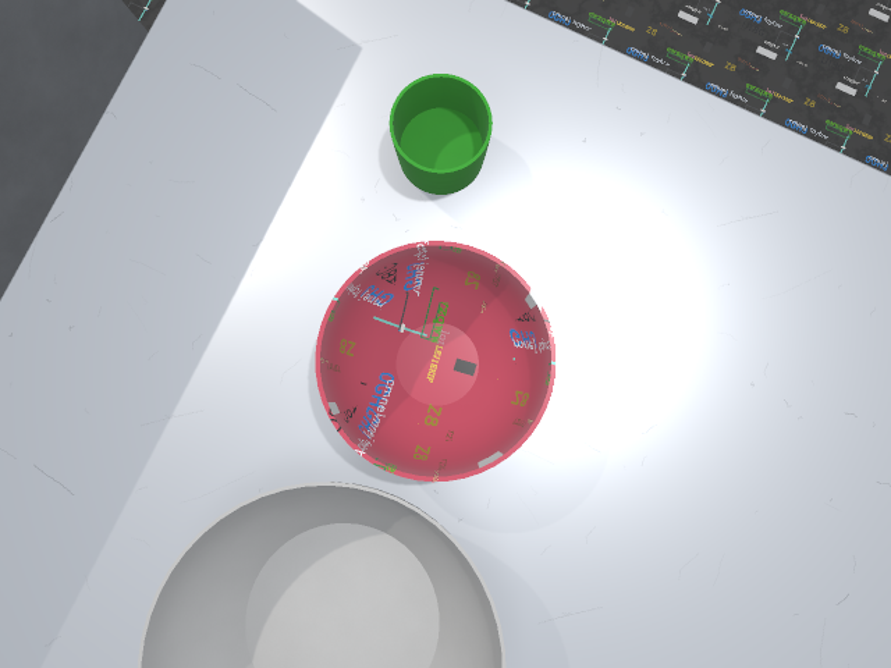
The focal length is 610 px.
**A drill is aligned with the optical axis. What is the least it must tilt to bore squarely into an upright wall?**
85°

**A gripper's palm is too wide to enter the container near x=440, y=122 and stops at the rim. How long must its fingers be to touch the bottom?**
3.2 cm

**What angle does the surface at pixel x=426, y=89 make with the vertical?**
2°

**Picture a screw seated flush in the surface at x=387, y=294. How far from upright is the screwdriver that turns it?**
57°

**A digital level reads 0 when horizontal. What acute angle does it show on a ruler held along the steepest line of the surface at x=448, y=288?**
50°

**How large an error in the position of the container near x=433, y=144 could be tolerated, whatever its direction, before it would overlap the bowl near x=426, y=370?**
4.1 cm

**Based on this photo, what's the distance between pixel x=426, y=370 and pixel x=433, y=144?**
12.9 cm

